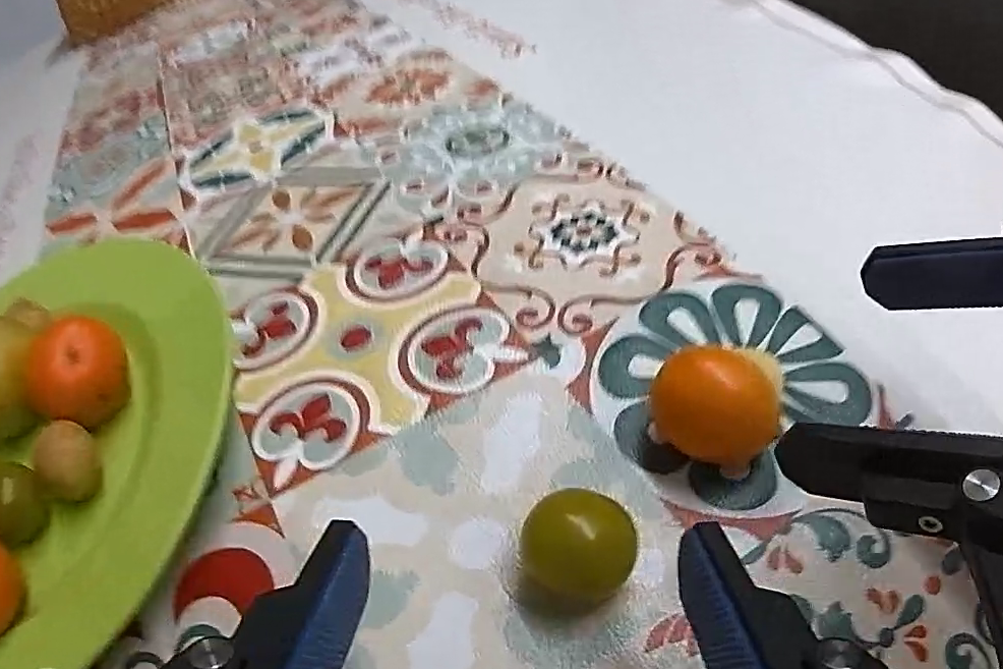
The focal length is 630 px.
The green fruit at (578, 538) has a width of 29 millimeters.
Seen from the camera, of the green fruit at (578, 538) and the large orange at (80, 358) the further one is the large orange.
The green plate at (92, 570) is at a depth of 151 millimeters.
